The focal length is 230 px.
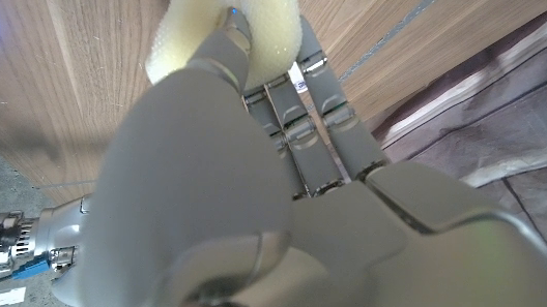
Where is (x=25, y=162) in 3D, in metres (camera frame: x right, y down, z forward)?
(-0.393, 0.013, 0.371)

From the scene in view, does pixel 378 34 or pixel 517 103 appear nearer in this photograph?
pixel 378 34

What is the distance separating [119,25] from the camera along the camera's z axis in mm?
203

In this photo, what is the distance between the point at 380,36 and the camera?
313 mm

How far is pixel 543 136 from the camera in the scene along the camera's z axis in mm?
400

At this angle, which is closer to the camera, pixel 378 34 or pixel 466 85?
pixel 378 34

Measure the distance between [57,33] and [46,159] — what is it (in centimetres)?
28.0

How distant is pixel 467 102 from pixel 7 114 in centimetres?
74.5

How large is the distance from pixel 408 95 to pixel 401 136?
0.302 feet

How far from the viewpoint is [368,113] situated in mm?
585

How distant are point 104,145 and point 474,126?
714 mm

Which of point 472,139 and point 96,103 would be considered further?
point 472,139

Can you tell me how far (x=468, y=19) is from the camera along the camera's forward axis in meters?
0.33

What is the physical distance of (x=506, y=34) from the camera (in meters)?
0.40

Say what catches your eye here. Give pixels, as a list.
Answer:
- sponge (209, 17)

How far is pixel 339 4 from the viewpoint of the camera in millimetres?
244

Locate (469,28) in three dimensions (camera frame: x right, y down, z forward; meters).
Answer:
(0.309, -0.182, 0.354)

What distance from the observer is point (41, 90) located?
24.7 cm
